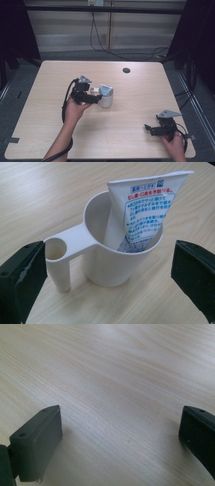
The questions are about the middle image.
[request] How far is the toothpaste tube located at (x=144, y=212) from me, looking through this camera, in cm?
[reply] 12.0 cm, roughly.
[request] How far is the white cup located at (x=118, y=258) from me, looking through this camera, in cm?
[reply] 14.1 cm, roughly.
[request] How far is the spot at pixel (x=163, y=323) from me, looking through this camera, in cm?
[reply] 20.6 cm, roughly.
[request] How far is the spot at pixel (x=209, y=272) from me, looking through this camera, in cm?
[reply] 7.4 cm, roughly.
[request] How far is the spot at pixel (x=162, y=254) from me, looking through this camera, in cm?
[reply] 25.9 cm, roughly.
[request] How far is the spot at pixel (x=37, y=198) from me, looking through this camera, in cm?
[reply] 27.8 cm, roughly.
